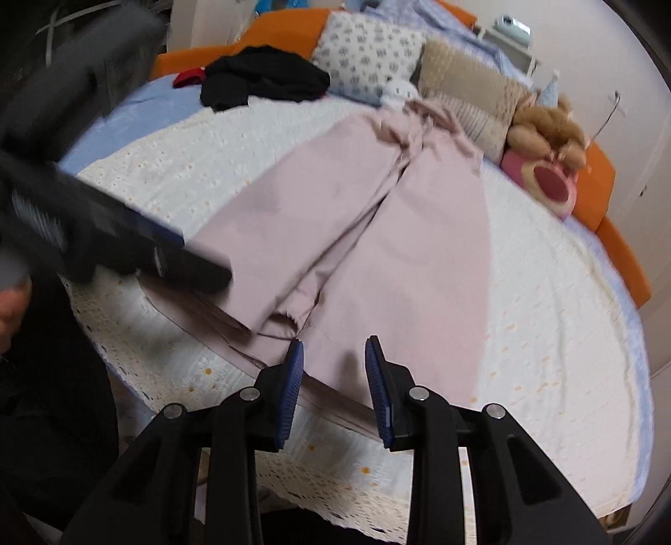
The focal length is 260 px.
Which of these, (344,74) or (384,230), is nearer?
(384,230)

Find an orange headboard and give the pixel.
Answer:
(603, 197)

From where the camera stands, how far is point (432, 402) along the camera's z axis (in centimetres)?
7.1

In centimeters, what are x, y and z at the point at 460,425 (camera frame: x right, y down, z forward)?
(3.9, 4.6, 6.5)

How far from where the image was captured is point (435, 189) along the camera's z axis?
30.3 cm

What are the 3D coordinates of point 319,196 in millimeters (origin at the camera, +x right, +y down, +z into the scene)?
(-15, -74, 224)

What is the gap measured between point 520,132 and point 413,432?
99.0cm

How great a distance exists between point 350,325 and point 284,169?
178 mm

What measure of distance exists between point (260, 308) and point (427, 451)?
0.11m

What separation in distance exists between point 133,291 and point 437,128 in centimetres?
84.6

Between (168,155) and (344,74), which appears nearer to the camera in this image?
(168,155)

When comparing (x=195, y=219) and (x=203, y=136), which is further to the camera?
(x=203, y=136)

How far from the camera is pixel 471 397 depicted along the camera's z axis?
0.16 metres

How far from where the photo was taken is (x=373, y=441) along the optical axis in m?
0.15

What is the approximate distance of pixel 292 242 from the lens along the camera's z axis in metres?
0.18

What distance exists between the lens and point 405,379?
0.289 ft

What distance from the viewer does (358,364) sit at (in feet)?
0.48

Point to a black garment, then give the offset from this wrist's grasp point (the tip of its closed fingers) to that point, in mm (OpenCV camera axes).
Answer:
(260,77), offset (-213, -601, 407)

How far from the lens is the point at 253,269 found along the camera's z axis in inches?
5.96
